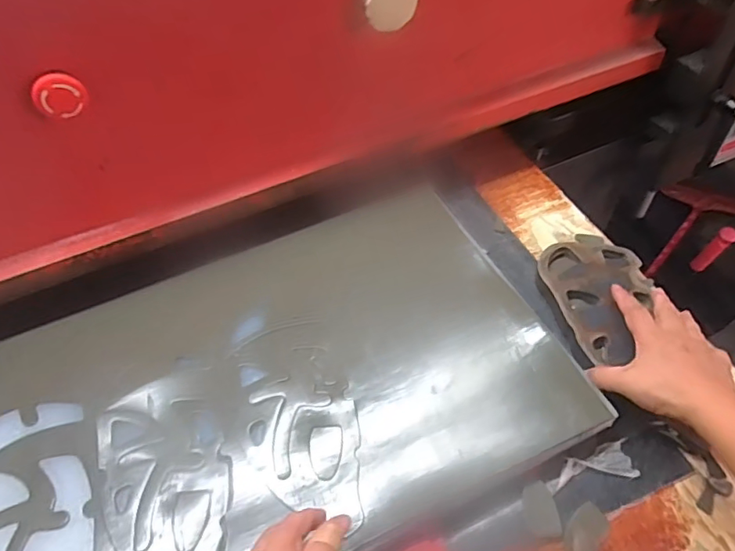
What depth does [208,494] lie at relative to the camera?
0.438m

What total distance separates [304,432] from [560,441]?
0.740 ft

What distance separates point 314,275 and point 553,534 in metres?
0.337

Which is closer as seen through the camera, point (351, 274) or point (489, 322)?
point (489, 322)

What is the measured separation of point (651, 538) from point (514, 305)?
0.759 feet

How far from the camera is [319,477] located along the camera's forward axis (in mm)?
439

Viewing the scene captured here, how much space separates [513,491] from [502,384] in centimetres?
9.1

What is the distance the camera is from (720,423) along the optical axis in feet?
1.258

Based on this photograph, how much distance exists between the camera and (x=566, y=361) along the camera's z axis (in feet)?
1.616

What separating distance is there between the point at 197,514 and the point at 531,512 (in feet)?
0.922

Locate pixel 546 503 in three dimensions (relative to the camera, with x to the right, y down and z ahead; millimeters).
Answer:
(153, 195, 441)

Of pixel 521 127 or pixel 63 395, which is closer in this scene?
pixel 63 395

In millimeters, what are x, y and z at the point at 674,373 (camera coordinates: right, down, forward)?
(254, 82, 428)

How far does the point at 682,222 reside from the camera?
1.761 metres

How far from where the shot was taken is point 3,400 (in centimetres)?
49.9

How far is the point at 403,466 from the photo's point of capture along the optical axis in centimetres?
43.9

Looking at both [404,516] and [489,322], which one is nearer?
[404,516]

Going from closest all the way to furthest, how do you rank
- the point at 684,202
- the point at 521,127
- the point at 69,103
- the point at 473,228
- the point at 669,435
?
the point at 69,103 < the point at 669,435 < the point at 473,228 < the point at 521,127 < the point at 684,202

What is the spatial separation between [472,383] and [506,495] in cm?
9.8

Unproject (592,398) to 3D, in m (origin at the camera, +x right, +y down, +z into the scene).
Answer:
(0.205, 0.112, 0.469)

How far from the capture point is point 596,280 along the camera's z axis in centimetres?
56.9

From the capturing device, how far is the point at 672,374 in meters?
0.427

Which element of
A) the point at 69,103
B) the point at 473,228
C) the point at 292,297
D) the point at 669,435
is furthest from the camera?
the point at 473,228
